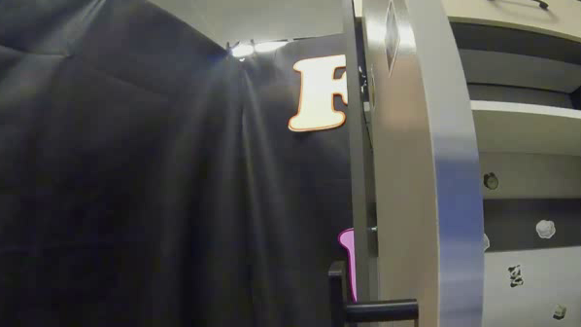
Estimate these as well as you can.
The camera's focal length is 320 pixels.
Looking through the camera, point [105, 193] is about 0.504 metres away.
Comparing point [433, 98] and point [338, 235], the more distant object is point [338, 235].
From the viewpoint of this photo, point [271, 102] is 1.016 metres away.
